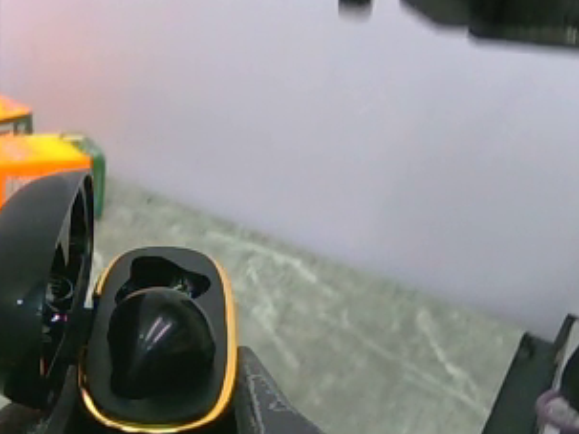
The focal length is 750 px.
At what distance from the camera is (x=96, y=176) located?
722 mm

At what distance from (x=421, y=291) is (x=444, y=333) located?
0.071m

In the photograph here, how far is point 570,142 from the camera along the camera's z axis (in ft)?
2.212

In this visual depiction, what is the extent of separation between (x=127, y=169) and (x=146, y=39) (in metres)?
0.156

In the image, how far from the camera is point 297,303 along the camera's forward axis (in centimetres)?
66.1

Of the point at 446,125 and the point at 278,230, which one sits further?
the point at 278,230

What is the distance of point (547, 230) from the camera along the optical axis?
705 millimetres

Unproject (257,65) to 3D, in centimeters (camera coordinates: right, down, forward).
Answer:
(-3.5, -15.2, 77.3)

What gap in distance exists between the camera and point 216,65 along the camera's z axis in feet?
2.597

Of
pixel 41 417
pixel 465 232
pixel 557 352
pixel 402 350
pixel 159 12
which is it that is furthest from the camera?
pixel 159 12

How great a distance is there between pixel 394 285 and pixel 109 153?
381mm

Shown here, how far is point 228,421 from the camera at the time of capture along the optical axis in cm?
10.8

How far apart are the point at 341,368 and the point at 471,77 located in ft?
0.946

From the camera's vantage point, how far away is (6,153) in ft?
2.221

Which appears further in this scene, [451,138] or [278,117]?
[278,117]

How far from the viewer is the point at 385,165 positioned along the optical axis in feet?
2.456

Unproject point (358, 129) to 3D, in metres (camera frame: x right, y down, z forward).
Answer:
(0.065, -0.084, 0.749)

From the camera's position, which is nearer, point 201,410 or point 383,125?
point 201,410

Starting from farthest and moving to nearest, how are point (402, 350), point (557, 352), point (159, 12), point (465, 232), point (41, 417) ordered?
point (159, 12) → point (465, 232) → point (557, 352) → point (402, 350) → point (41, 417)

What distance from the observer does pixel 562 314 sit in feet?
2.376

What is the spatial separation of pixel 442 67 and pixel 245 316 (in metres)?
0.285

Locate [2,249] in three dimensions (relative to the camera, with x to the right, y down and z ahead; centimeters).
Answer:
(-3.9, 0.4, 9.8)

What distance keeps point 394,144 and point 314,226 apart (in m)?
0.125
